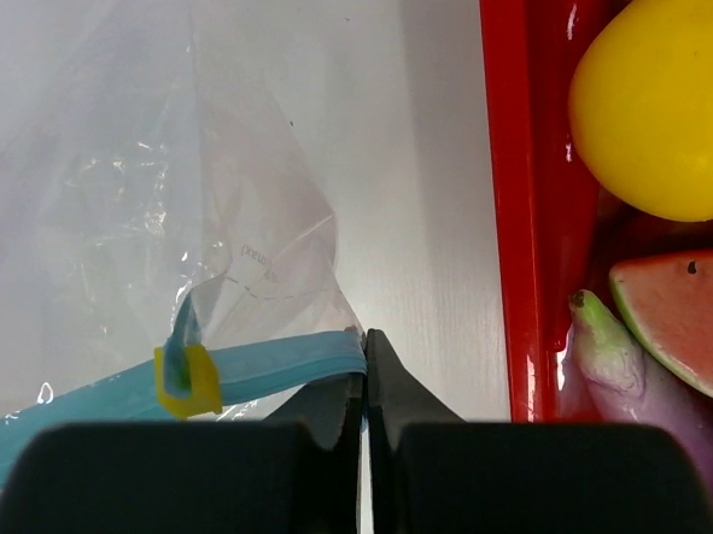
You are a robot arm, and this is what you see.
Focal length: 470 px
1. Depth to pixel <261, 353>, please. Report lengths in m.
About 0.119 m
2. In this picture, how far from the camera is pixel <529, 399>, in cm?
About 18.2 cm
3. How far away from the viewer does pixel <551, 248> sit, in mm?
About 181 mm
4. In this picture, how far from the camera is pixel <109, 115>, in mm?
About 288 mm
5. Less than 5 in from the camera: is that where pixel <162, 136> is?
No
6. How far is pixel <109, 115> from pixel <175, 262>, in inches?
About 3.8 in
